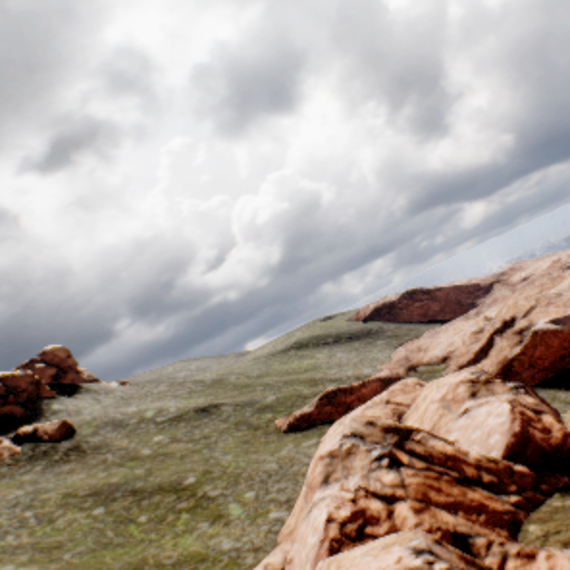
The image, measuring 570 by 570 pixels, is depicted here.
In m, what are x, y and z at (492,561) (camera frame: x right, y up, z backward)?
(10.49, -13.75, -31.07)

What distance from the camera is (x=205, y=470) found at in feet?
181

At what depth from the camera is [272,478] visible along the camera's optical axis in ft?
167

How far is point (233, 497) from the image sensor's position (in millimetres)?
48388

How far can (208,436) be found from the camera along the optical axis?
66.0 metres

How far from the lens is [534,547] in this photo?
31.1 metres

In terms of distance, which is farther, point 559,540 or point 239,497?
point 239,497

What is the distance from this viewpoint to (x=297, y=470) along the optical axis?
170 ft

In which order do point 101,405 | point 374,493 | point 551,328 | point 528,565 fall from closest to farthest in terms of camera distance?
point 528,565, point 374,493, point 551,328, point 101,405

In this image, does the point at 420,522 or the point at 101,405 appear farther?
the point at 101,405

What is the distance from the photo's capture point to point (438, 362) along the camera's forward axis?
7761cm

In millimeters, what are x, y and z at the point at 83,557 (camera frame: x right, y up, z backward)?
(-12526, -17261, -41965)

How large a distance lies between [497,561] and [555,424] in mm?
17437

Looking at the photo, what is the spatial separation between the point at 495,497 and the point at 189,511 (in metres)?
22.6

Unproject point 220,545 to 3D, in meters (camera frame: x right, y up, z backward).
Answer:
(-3.80, -16.40, -40.77)

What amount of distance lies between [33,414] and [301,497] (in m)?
45.1

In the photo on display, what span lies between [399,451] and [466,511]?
16.3 ft

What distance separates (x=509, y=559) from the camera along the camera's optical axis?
30.8 meters

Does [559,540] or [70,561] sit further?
[70,561]

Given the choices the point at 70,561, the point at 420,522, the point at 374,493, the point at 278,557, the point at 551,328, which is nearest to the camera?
the point at 420,522

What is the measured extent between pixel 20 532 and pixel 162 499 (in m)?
10.2

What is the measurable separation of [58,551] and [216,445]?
70.0 feet

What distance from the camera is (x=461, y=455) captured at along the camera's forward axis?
3934 cm
